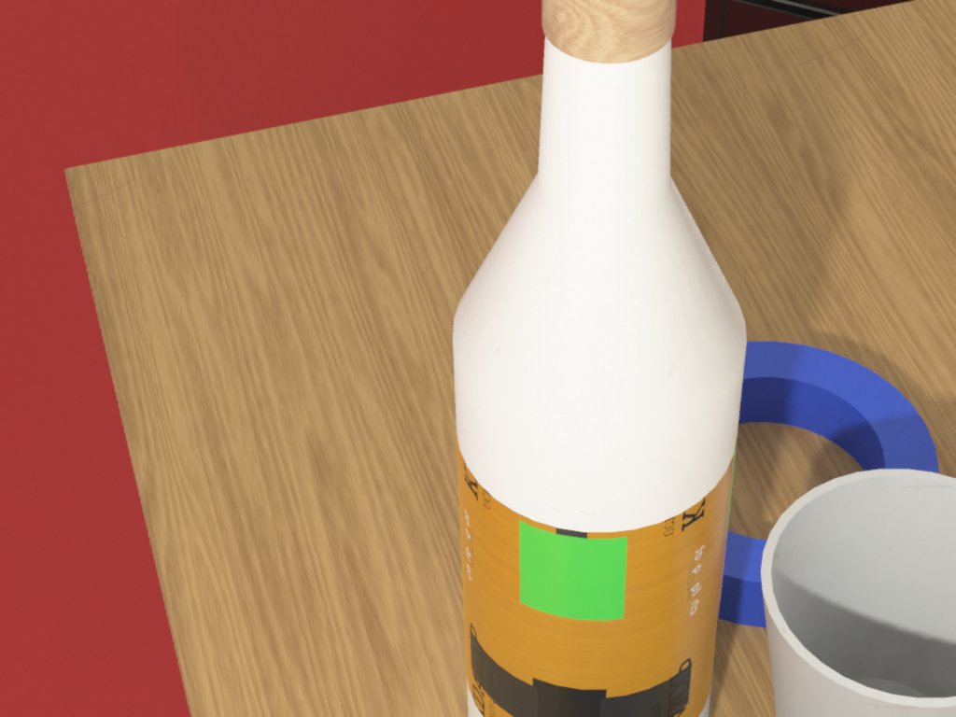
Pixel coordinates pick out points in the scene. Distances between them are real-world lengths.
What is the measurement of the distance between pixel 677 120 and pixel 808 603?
11.77 inches

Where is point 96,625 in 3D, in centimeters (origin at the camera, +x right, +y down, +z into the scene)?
(-29.1, 20.4, 159.0)

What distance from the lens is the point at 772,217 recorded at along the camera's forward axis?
0.845 m

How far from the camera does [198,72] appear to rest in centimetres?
206.3

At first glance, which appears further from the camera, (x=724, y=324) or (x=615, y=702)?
(x=615, y=702)

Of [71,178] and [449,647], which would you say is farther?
[71,178]

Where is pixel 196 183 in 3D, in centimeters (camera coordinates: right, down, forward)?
(-11.7, -7.3, 86.7)

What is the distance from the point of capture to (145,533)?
1652 mm

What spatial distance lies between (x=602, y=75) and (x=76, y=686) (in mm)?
1177

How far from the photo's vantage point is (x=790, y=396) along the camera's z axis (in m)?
0.755

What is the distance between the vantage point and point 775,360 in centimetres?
75.6

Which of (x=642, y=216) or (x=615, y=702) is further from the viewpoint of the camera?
(x=615, y=702)

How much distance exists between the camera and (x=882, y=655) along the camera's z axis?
26.59 inches

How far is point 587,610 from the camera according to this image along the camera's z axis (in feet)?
1.846

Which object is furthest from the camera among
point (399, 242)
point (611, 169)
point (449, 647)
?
point (399, 242)

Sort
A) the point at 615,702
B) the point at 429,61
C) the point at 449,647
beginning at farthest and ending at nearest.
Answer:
1. the point at 429,61
2. the point at 449,647
3. the point at 615,702

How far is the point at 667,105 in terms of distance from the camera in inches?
18.89

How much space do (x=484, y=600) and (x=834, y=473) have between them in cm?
20.7

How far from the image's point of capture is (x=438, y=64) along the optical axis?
206.3cm

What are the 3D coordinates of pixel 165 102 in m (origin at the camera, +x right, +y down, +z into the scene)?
(-0.304, -0.250, 2.031)

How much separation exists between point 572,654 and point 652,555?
0.152ft

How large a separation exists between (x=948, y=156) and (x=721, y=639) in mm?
272

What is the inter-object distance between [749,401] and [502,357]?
10.23 inches
